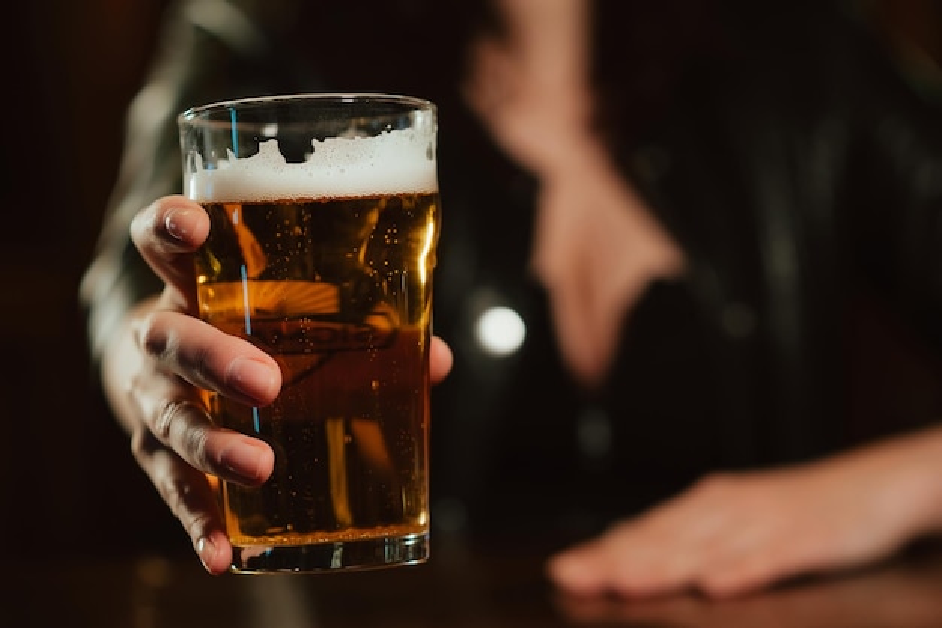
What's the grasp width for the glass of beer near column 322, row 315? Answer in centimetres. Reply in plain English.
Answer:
Around 7.4 centimeters, I'd say.
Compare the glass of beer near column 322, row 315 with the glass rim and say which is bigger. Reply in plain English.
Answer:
the glass of beer
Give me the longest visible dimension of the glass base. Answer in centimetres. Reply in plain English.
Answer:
I'd say 6.4 centimeters.
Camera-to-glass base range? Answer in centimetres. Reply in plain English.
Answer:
It's about 59.8 centimeters away.
